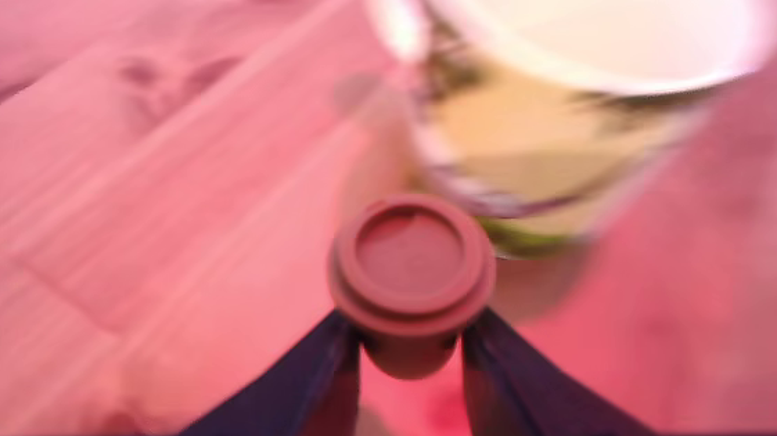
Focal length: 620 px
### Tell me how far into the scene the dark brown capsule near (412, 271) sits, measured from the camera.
around 10.0 centimetres

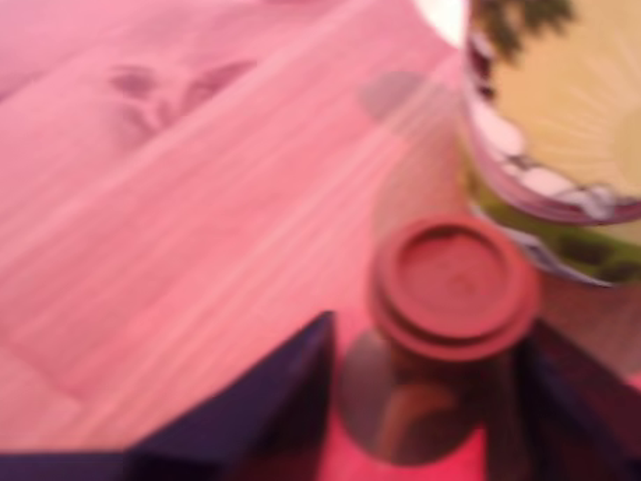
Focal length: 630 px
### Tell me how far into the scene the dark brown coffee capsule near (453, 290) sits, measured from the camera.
around 11.5 centimetres

